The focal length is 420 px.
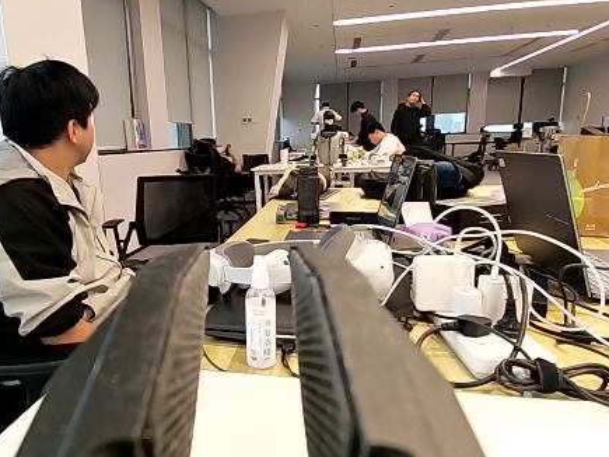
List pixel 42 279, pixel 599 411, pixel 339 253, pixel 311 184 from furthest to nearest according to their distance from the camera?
pixel 311 184 → pixel 42 279 → pixel 339 253 → pixel 599 411

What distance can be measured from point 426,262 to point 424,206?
1.732 feet

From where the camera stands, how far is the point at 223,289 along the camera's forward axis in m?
0.672

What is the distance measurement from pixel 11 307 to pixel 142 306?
0.891 m

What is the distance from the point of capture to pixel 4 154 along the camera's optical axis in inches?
33.36

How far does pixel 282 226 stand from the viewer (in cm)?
144.4

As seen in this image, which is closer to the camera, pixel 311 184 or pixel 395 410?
pixel 395 410

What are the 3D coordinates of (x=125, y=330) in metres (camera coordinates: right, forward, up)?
(-0.027, 0.061, -0.015)

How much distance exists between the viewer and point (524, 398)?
0.468 meters

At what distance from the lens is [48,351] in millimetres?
788

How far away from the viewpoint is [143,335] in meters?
0.060

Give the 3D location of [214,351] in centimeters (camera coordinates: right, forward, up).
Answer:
(-12.5, 57.2, -17.1)

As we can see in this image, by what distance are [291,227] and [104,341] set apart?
1357 millimetres

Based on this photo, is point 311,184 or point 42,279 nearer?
point 42,279

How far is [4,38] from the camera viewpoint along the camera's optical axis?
120.4 centimetres

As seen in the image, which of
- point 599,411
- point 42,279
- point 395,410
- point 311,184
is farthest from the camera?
point 311,184

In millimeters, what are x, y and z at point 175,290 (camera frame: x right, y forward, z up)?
(-22, 69, -10)

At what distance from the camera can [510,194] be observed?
1.060 metres

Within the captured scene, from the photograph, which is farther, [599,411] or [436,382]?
[599,411]

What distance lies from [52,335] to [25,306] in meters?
0.081

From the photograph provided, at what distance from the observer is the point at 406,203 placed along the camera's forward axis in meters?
1.129

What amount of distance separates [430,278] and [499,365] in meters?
0.167

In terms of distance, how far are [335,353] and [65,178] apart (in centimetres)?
105.3
